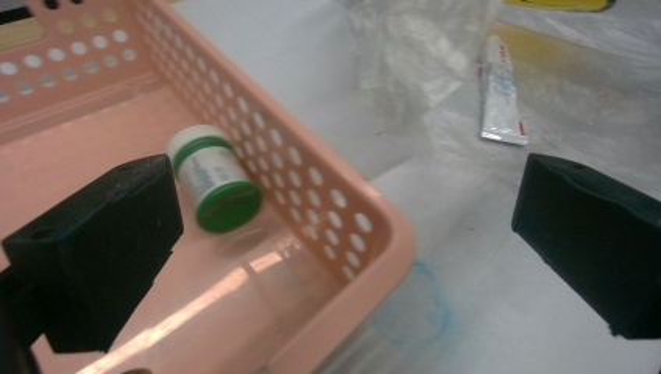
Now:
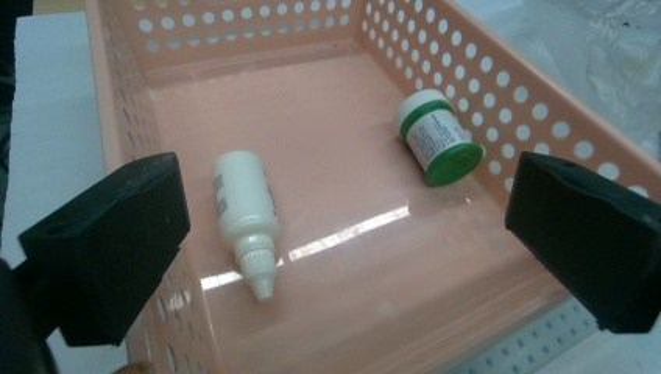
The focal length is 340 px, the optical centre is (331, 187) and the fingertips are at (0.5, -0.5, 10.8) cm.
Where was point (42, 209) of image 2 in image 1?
out of view
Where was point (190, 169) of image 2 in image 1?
out of view
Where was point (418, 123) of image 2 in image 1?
[183, 167]
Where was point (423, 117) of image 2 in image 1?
[186, 161]
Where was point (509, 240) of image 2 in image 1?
[310, 274]
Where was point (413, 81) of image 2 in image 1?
[202, 113]
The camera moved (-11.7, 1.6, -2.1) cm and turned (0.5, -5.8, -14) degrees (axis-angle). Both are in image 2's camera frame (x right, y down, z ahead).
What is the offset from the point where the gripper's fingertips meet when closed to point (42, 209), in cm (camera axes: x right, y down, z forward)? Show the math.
Same point in image 1: out of view, so can't triangulate
Estimated depth ≈ 19.2 cm
Right of the camera ≈ -16.5 cm
Down from the camera ≈ 1.3 cm
Offset = (right, down, depth) − fingertips = (-16.5, 1.3, 19.2) − (0.5, -0.5, 10.8) = (-17.0, 1.8, 8.4) cm
Between the fingers? no
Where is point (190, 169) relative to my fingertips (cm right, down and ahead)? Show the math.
Same point in image 1: out of view, so can't triangulate
Estimated depth ≈ 21.7 cm
Right of the camera = (x − centre x) × depth / focal length = (190 − 331) × 21.7 / 340 = -9.0 cm
Down from the camera = (y − centre y) × depth / focal length = (169 − 187) × 21.7 / 340 = -1.1 cm
Offset = (right, down, depth) − fingertips = (-9.0, -1.1, 21.7) − (0.5, -0.5, 10.8) = (-9.5, -0.6, 10.9) cm
Between the fingers? no
